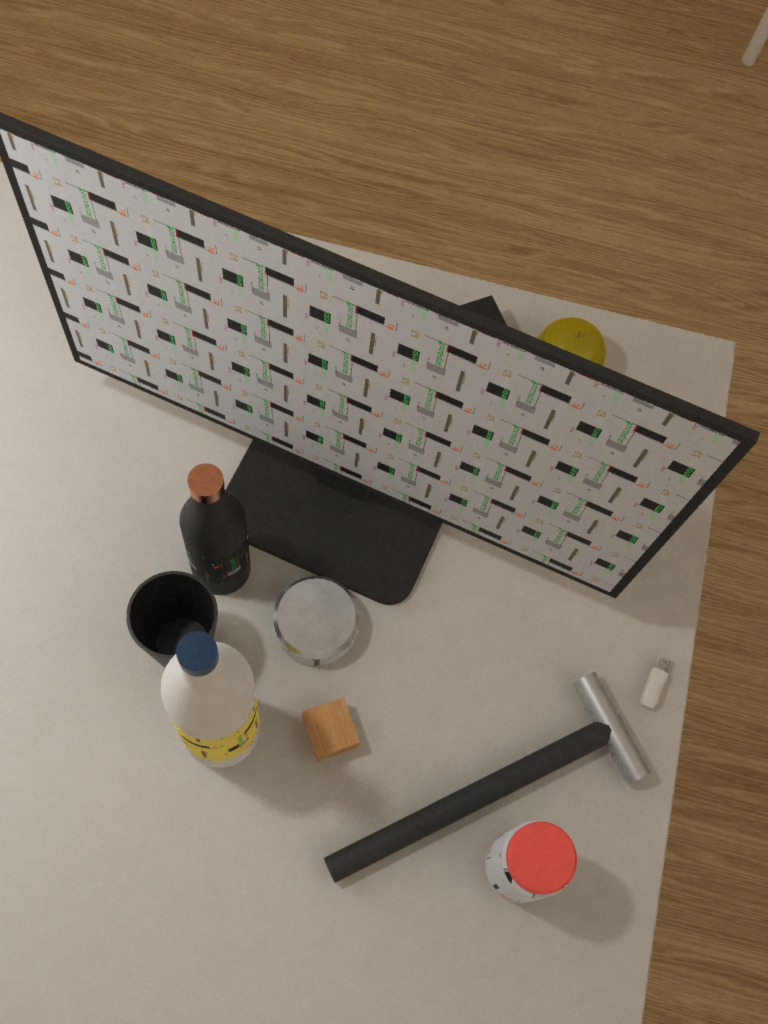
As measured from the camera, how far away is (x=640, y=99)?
2359 millimetres

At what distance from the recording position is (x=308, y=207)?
220.2 cm

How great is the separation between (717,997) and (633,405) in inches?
50.64

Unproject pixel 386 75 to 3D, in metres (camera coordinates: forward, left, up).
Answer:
(2.332, -0.005, 0.888)

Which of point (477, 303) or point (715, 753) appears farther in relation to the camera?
point (715, 753)

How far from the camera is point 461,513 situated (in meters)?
1.090

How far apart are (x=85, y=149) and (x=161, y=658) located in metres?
0.445

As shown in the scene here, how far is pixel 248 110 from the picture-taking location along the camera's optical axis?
2274mm

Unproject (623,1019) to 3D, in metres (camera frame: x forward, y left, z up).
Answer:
(1.045, -0.218, -0.463)

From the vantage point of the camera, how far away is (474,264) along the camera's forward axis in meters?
2.184

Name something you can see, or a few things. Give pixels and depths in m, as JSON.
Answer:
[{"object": "block", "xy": [330, 729], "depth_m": 1.091}, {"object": "can", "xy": [316, 620], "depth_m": 1.123}]

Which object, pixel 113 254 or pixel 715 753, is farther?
pixel 715 753

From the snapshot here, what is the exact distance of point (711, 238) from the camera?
7.372 ft

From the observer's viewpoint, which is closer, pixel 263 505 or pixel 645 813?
pixel 645 813

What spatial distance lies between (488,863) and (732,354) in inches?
25.13

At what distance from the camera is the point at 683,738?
6.174 ft

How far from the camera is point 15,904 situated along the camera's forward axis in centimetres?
104.1

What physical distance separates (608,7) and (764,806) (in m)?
1.666
